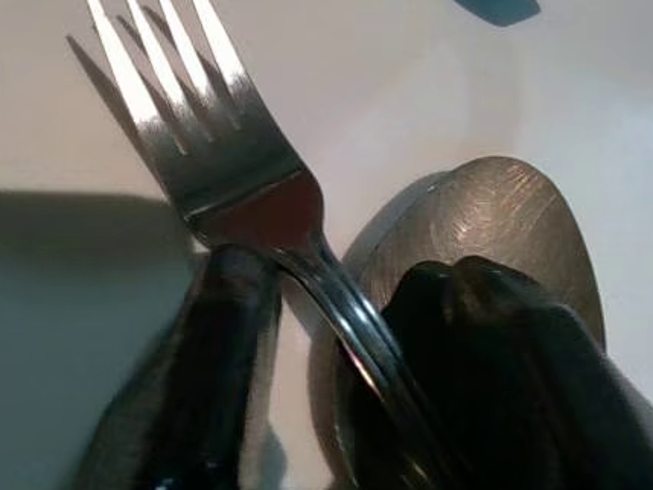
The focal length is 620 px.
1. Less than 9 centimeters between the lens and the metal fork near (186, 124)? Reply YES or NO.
NO.
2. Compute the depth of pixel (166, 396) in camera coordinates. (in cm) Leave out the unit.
6.5
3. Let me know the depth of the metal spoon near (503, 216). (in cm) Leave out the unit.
13.1
